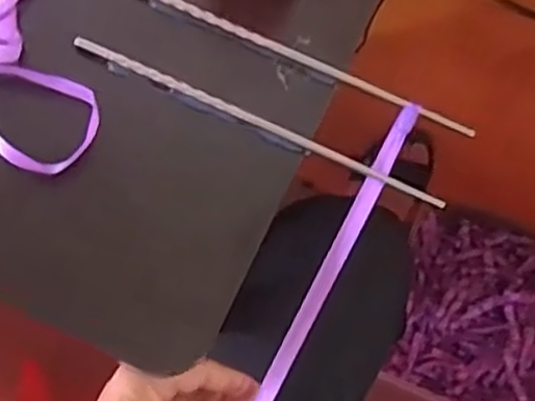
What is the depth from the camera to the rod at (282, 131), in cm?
39.8
